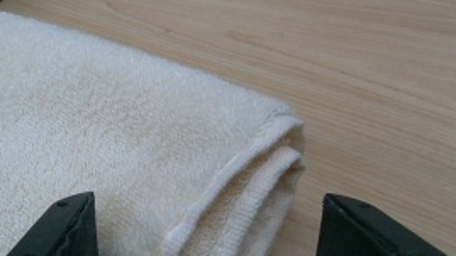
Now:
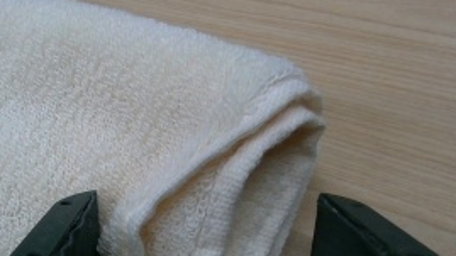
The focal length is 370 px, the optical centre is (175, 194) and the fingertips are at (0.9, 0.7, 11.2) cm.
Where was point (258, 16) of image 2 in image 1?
[252, 55]
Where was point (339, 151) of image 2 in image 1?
[311, 187]
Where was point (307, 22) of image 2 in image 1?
[292, 68]
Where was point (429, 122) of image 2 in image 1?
[388, 168]
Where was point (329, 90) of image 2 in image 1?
[307, 131]
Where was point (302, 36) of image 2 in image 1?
[287, 79]
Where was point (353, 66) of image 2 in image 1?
[328, 112]
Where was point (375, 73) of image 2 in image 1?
[346, 120]
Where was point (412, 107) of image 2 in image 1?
[375, 154]
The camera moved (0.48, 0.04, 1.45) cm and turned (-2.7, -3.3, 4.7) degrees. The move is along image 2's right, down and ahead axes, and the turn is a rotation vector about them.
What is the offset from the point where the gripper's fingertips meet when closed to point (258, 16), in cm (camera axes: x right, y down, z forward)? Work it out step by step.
Same point in image 1: (252, 55)
Lens distortion: small, but the parallax is too slight for a reliable depth
Depth by eye ≈ 17.2 cm
Right of the camera = (x − centre x) × depth / focal length = (258 − 175) × 17.2 / 370 = 3.9 cm
Down from the camera = (y − centre y) × depth / focal length = (16 − 194) × 17.2 / 370 = -8.3 cm
Offset = (right, down, depth) − fingertips = (3.9, -8.3, 17.2) − (0.9, 0.7, 11.2) = (3.0, -9.0, 6.0) cm
If I closed now, would that point be between the fingertips? no
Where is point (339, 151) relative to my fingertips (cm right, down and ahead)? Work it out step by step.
Same point in image 1: (311, 187)
Lens distortion: small
Without the rotation = (311, 187) rotated by (2.7, 3.3, -4.7) degrees = (334, 157)
Parallax in y = 157 − 151 = 6 px, too small to triangulate
Depth by eye ≈ 12.7 cm
Right of the camera = (x − centre x) × depth / focal length = (339 − 175) × 12.7 / 370 = 5.6 cm
Down from the camera = (y − centre y) × depth / focal length = (151 − 194) × 12.7 / 370 = -1.5 cm
Offset = (right, down, depth) − fingertips = (5.6, -1.5, 12.7) − (0.9, 0.7, 11.2) = (4.7, -2.2, 1.5) cm
If I closed now, would that point be between the fingertips? no
